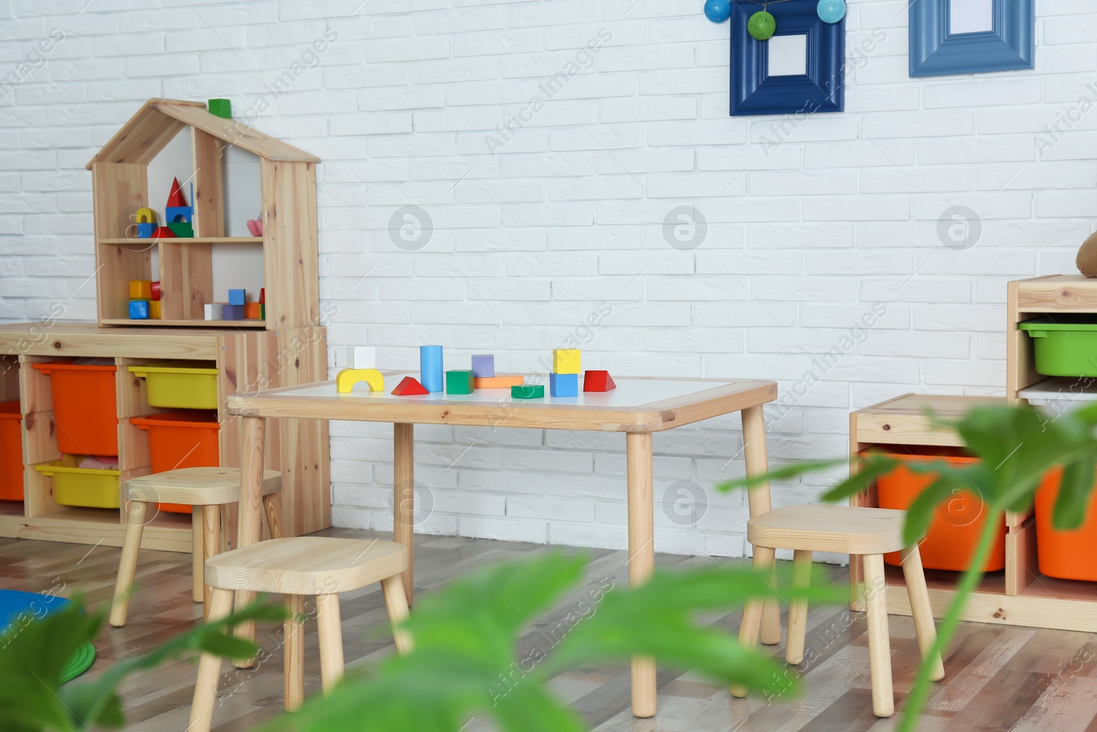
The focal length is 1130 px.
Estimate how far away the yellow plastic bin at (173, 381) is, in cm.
353.5
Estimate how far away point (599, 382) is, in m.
2.502
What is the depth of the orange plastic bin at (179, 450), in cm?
357.6
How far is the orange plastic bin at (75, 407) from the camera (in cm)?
373.2
